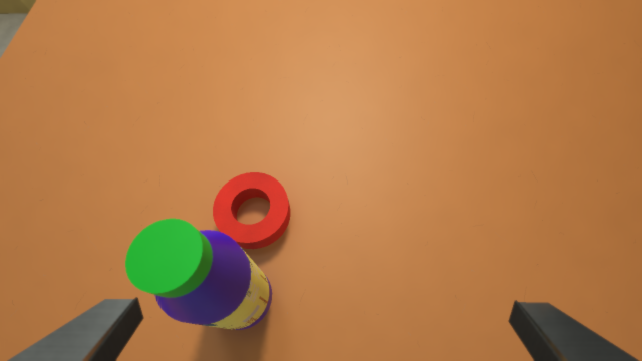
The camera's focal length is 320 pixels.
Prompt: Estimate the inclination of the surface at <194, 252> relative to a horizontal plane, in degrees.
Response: 0

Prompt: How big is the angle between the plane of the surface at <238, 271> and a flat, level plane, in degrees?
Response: 69

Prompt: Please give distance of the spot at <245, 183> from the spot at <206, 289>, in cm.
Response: 13.7

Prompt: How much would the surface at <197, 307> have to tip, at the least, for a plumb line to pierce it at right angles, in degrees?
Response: 69

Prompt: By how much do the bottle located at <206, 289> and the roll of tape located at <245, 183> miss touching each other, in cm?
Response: 1.4

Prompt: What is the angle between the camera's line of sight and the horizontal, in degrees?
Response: 63

